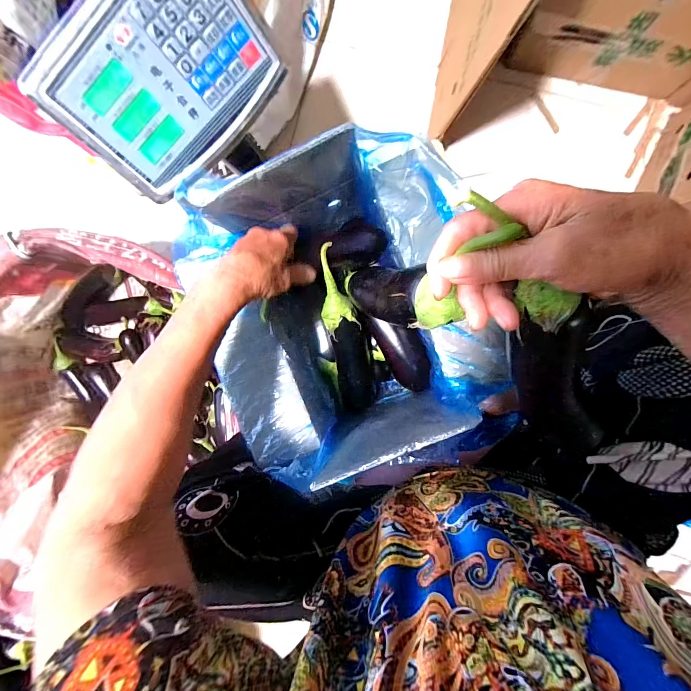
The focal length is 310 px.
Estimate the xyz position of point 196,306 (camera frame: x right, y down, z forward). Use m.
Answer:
(-0.127, -0.033, 0.267)

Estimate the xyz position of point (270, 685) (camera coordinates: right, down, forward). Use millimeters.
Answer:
(-46, 208, 192)

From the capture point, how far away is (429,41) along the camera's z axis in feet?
2.04

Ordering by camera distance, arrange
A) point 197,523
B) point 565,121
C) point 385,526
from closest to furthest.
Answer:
point 197,523, point 385,526, point 565,121

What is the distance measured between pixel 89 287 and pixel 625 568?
3.169 feet

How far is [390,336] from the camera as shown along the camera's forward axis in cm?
43.0

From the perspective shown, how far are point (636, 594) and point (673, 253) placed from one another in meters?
0.22

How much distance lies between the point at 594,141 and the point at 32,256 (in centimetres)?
101.3

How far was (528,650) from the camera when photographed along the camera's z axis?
0.625 ft

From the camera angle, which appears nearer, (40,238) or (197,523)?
(197,523)

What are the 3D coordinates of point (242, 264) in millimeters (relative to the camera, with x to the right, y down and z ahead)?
(-95, -75, 289)

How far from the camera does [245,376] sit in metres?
0.39

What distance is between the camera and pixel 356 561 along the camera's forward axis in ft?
0.98

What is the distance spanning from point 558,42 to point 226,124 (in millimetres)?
566

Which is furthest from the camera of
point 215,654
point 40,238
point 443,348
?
point 40,238

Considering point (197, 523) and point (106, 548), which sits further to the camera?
point (197, 523)

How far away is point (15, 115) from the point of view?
1.560ft

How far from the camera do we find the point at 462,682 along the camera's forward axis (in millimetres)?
183

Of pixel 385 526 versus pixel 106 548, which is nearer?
pixel 106 548

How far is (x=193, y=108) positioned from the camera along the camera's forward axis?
1.186 feet

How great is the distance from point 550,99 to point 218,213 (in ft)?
2.17

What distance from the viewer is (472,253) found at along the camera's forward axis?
0.19m

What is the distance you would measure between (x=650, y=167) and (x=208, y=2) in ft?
2.49
